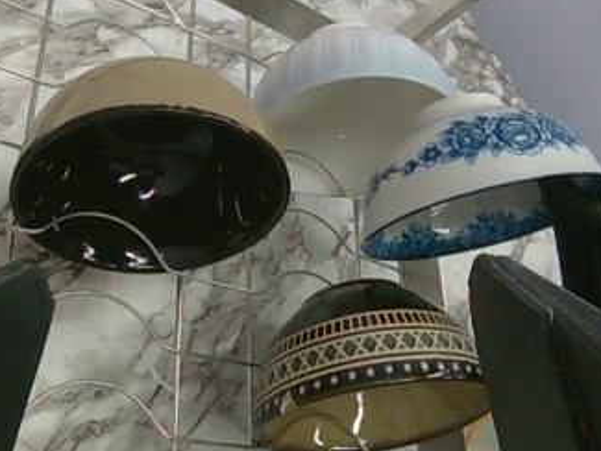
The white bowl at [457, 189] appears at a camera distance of 0.293 m.
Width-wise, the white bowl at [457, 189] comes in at 0.094 m.
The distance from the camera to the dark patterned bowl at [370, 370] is 0.286 m.
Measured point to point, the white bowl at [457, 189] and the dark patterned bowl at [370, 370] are 0.080 m apart.
